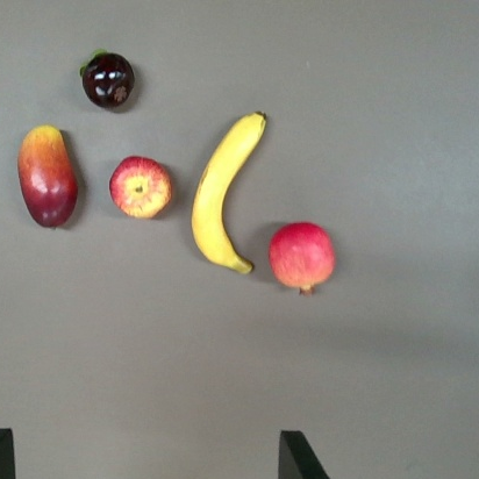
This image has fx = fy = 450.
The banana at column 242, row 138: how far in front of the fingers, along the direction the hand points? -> Roughly 37.6 cm ahead of the tips.
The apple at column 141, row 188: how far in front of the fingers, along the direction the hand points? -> Roughly 36.3 cm ahead of the tips.
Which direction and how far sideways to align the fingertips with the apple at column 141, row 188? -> 2.8 cm to the left, more or less.
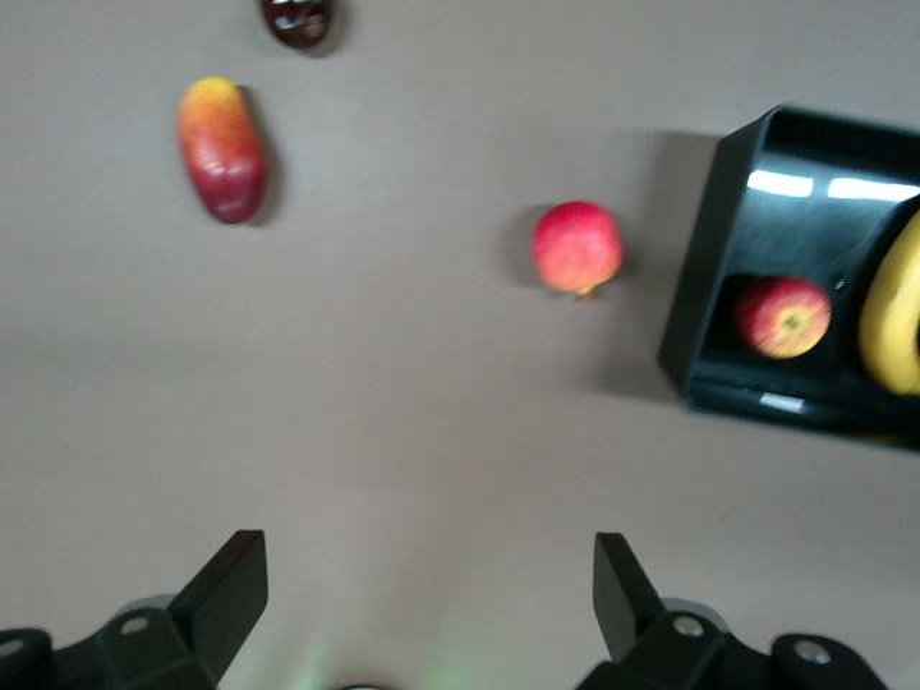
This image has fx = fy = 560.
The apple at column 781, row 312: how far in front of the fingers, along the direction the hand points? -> Roughly 31.4 cm ahead of the tips.
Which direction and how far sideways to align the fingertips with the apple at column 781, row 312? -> 27.9 cm to the right, more or less.
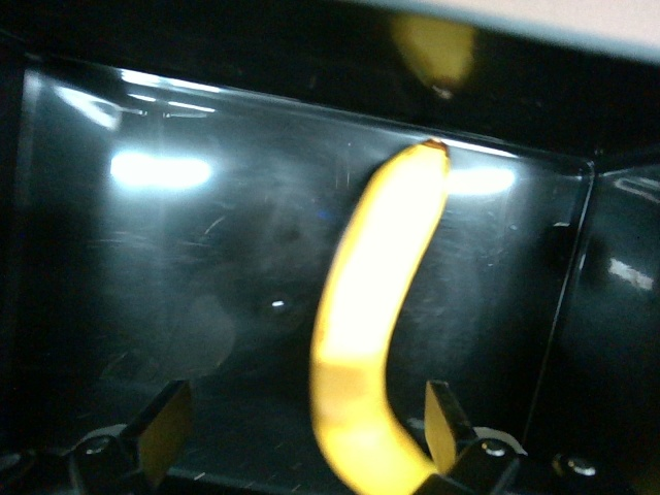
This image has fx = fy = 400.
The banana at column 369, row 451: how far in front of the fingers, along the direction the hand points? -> Roughly 1.8 cm ahead of the tips.
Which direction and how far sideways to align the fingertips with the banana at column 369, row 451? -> 2.7 cm to the right, more or less.
